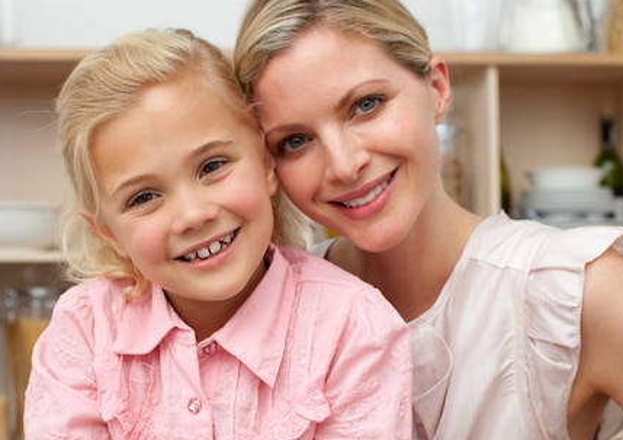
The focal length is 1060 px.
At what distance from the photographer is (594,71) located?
9.37 ft

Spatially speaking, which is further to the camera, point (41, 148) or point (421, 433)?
point (41, 148)

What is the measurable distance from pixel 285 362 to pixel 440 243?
1.28 ft

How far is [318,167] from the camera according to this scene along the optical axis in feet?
4.01

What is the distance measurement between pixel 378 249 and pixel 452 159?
1.50 m

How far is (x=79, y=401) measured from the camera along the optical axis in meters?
1.11

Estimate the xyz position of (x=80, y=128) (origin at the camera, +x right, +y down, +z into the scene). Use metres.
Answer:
(-0.24, -0.09, 1.10)

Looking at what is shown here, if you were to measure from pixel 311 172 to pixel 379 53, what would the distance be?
163 millimetres

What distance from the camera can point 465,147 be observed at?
2781 millimetres

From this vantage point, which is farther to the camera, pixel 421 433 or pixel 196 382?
pixel 421 433

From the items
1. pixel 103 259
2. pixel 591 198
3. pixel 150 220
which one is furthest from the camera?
pixel 591 198

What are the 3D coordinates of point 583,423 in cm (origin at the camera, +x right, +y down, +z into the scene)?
(36, 27, 142)

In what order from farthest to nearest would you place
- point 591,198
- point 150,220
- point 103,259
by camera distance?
point 591,198 → point 103,259 → point 150,220

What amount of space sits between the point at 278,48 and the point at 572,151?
2.00 m

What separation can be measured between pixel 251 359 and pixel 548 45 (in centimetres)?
187

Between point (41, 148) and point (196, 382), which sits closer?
point (196, 382)

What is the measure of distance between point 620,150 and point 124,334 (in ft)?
7.31

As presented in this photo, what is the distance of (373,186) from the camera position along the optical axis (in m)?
1.25

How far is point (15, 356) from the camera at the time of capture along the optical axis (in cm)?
263

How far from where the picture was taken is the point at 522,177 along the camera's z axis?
3.03m

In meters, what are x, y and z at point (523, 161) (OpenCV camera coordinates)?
(0.60, -0.16, 3.05)

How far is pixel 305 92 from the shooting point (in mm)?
1205

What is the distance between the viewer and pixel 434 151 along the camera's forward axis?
4.28ft
